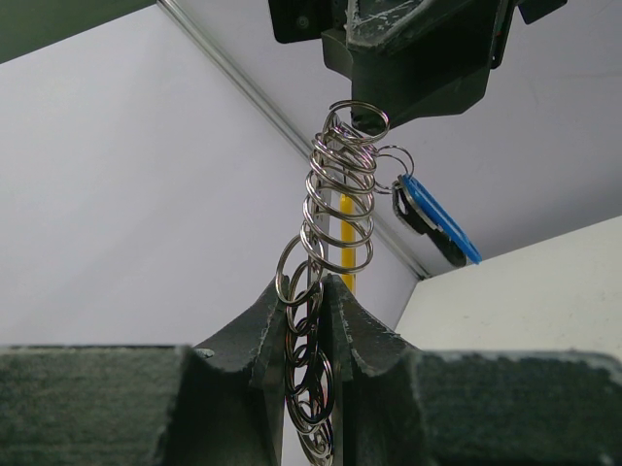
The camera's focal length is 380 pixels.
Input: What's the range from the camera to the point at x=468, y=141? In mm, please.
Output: 735 millimetres.
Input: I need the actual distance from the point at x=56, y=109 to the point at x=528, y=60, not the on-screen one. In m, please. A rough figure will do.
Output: 0.82 metres.
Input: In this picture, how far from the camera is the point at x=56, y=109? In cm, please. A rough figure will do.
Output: 70 centimetres.
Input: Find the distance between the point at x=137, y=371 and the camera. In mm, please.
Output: 33 millimetres.
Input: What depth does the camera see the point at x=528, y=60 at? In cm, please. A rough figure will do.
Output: 60 centimetres.
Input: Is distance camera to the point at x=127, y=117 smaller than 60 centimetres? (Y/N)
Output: N.
